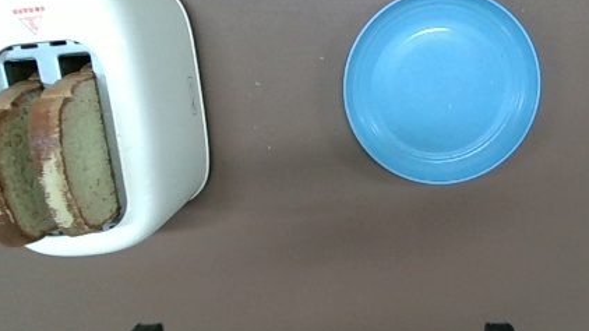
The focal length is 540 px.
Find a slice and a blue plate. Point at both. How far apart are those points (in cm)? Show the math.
Slice: at (0, 172), depth ≈ 35.0 cm
Blue plate: at (441, 76), depth ≈ 56.2 cm
Offset in the image plane ≈ 33.0 cm
Depth offset = 56.2 − 35.0 = 21.2 cm
Distance = √(offset in the image plane² + depth offset²) = √(33.0² + 21.2²) = 39.2 cm
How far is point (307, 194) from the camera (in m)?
0.59
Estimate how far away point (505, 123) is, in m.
0.57
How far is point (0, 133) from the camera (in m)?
0.35
